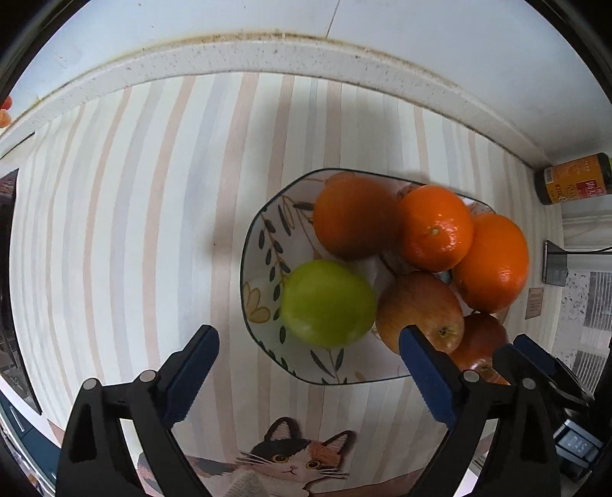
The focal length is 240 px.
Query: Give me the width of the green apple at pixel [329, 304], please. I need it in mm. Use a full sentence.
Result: Measured across, the green apple at pixel [329, 304] comes to 55 mm.
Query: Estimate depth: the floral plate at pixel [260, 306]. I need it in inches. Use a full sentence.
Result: The z-distance from the camera to the floral plate at pixel [260, 306] is 6.0 in.
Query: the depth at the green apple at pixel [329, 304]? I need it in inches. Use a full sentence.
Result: The green apple at pixel [329, 304] sits 4.8 in from the camera.
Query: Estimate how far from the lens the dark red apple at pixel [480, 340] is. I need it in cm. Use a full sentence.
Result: The dark red apple at pixel [480, 340] lies at roughly 12.6 cm from the camera.
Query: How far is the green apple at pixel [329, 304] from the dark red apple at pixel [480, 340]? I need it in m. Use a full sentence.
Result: The green apple at pixel [329, 304] and the dark red apple at pixel [480, 340] sit about 0.116 m from each other.
